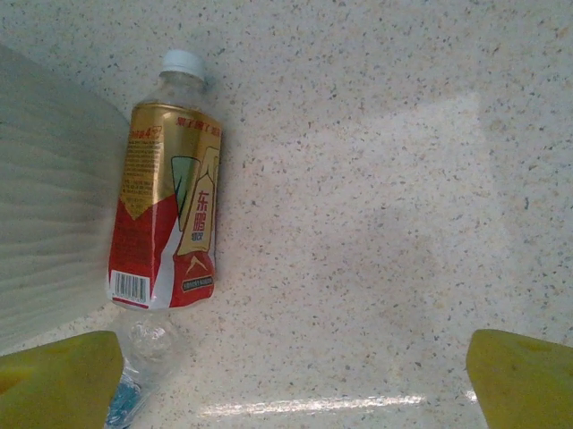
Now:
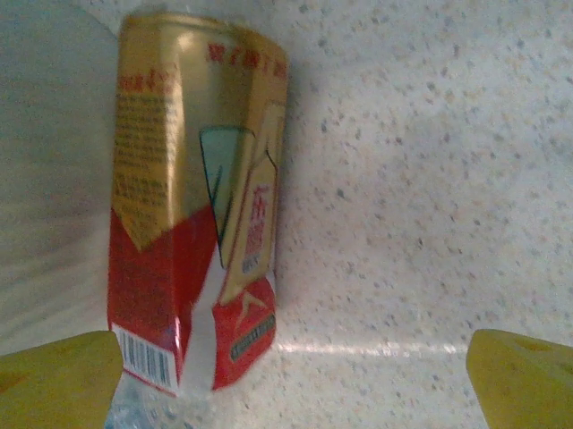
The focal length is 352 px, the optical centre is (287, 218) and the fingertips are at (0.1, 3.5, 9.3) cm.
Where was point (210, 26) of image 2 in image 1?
[179, 109]
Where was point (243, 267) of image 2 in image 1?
[192, 236]
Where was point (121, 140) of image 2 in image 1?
[129, 163]
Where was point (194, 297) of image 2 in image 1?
[163, 245]
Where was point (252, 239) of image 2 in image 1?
[198, 222]
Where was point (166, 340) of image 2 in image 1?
[145, 270]
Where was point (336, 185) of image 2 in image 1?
[251, 198]
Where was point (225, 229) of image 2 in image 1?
[182, 209]
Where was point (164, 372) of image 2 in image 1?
[142, 292]
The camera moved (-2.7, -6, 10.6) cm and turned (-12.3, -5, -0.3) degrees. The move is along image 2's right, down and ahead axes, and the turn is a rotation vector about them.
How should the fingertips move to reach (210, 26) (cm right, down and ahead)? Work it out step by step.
Match in image 1: (179, 109)
Lens distortion: small
With the camera's turn undone = (179, 109) rotated by (12.3, 5, 0.3) degrees = (204, 22)
Disparity in x = 204 - 210 = -6 px, too small to triangulate
Depth by eye: about 10.9 cm
Right of the camera = (x - centre x) * depth / focal length = (210 - 287) * 10.9 / 352 = -2.4 cm
Down from the camera = (y - centre y) * depth / focal length = (26 - 218) * 10.9 / 352 = -5.9 cm
From the fingertips = (right, down, depth) - fingertips = (-2.4, -5.9, 10.9) - (0.1, 3.5, 9.3) = (-2.5, -9.4, 1.6) cm
Would the fingertips close on that exact spot? no
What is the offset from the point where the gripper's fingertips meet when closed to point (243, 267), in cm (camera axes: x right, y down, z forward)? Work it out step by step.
Match in image 1: (192, 236)
Lens distortion: small
With the camera's turn undone = (192, 236) rotated by (12.3, 5, 0.3) degrees = (224, 160)
Disparity in y = 160 - 267 = -107 px
Pixels from centre = 160 - 218 = -58 px
Depth = (focal length * move down - pixels from centre * move ahead) / disparity = (352 * (-6) - (-58) * 10.6) / (-107) = (-2112 - (-614.8)) / (-107) = -1497.2 / (-107) = 14.0 cm
Right of the camera = (x - centre x) * depth / focal length = (243 - 287) * 14.0 / 352 = -1.8 cm
Down from the camera = (y - centre y) * depth / focal length = (267 - 218) * 14.0 / 352 = 1.9 cm
From the fingertips = (right, down, depth) - fingertips = (-1.8, 1.9, 14.0) - (0.1, 3.5, 9.3) = (-1.9, -1.6, 4.7) cm
Would the fingertips close on that exact spot? no
